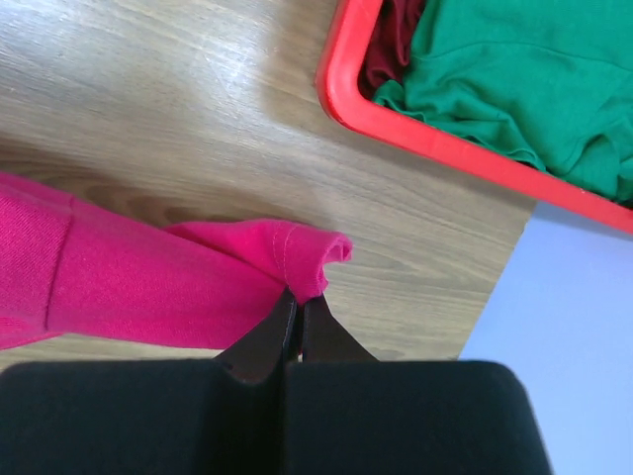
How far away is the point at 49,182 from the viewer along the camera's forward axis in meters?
0.20

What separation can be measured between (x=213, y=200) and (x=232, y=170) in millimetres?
22

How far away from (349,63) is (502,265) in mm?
244

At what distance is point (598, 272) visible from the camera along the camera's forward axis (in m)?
0.32

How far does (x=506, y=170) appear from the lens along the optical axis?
0.647ft

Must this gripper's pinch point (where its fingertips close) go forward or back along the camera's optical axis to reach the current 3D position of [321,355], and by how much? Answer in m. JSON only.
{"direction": "back", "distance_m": 0.069}

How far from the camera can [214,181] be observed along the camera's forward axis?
0.754ft

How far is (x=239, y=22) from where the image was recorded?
0.20 metres

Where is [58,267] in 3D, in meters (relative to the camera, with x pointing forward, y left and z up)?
(0.148, 0.100, -0.011)

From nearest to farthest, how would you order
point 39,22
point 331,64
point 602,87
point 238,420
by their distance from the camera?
1. point 238,420
2. point 331,64
3. point 39,22
4. point 602,87

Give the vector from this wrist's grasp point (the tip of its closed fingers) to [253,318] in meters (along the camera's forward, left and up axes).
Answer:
(0.003, 0.020, -0.011)

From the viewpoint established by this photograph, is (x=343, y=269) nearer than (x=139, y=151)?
No

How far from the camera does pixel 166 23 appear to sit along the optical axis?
195 mm

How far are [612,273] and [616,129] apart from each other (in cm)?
12.5

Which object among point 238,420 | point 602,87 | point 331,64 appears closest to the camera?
point 238,420

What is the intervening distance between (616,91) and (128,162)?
286mm

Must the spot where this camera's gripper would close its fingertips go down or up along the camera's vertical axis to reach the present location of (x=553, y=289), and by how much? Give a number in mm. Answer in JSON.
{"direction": "down", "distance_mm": 24}

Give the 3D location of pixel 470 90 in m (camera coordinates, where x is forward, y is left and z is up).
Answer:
(0.211, -0.083, 0.081)

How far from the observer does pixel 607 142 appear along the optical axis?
250 millimetres

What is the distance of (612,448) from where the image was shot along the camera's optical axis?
0.29 metres

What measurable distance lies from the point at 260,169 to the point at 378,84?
0.275 feet

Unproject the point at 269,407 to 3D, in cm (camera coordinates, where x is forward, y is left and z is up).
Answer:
(4.8, 0.6, -2.1)

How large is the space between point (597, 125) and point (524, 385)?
0.22 meters

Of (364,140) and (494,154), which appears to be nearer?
(494,154)

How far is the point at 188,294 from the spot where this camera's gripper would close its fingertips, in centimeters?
4.6

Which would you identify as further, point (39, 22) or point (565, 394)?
point (565, 394)

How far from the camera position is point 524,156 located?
0.727 feet
